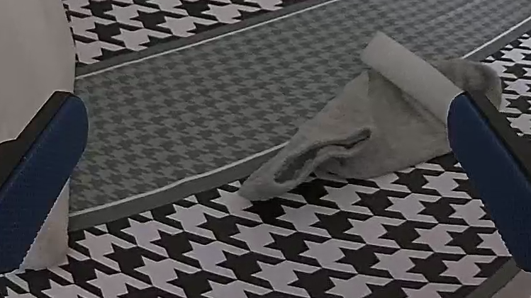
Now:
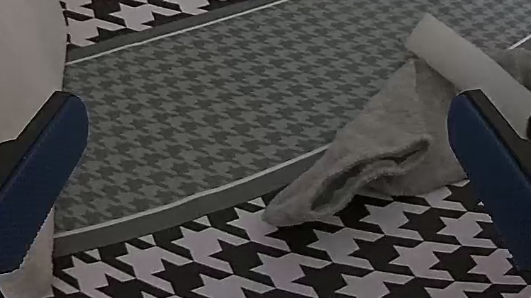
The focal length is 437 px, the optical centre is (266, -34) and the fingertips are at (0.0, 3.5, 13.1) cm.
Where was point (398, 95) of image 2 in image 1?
[351, 98]
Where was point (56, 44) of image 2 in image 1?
[68, 63]
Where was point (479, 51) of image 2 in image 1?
[425, 62]
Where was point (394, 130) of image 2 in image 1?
[347, 125]
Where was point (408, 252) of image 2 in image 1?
[360, 224]
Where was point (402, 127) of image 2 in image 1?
[354, 123]
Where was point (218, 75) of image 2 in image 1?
[204, 85]
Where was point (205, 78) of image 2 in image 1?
[193, 88]
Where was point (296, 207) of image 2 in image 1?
[263, 181]
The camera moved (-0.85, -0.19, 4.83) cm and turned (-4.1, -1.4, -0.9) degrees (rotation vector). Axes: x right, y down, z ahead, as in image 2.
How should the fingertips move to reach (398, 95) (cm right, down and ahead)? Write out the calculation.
In image 1: (351, 98)
Lens distortion: too large to triangulate
Depth ≈ 19.3 cm
Right of the camera ≈ 6.2 cm
Down from the camera ≈ 6.1 cm
From the fingertips = (right, down, depth) − fingertips = (6.2, 6.1, 19.3) − (0.0, 3.5, 13.1) = (6.2, 2.6, 6.2) cm
Is that point where the fingertips would close? no
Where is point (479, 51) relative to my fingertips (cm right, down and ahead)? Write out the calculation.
In image 1: (425, 62)
Lens distortion: too large to triangulate
Depth ≈ 20.4 cm
Right of the camera ≈ 11.0 cm
Down from the camera ≈ 4.4 cm
From the fingertips = (right, down, depth) − fingertips = (11.0, 4.4, 20.4) − (0.0, 3.5, 13.1) = (11.0, 0.9, 7.3) cm
Is that point where the fingertips would close? no
